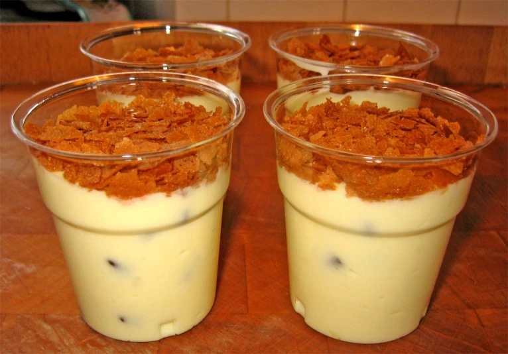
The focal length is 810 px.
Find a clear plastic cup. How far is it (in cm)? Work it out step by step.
Position in the image: (134, 203)
Endpoints: (113, 74), (158, 339)
Size in pixels = √((158 - 113)² + (339 - 74)²) = 269 px
True size ≈ 9.0 cm
Distance from the camera = focal length · true size / size in pixels = 810 · 9.0 / 269 = 27.1 cm
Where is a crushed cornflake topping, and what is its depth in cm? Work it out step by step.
Position in the image: (375, 143)
Endpoints: (277, 139), (474, 157)
Size in pixels = √((474 - 277)² + (157 - 139)²) = 198 px
True size ≈ 6.6 cm
Distance from the camera = focal length · true size / size in pixels = 810 · 6.6 / 198 = 27.0 cm
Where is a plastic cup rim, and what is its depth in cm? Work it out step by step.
Position in the image: (124, 77)
Endpoints: (10, 119), (243, 103)
Size in pixels = √((243 - 10)² + (119 - 103)²) = 234 px
True size ≈ 8.6 cm
Distance from the camera = focal length · true size / size in pixels = 810 · 8.6 / 234 = 29.8 cm
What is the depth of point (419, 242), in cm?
27.0
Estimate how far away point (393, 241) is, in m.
0.267
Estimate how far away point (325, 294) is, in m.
0.284
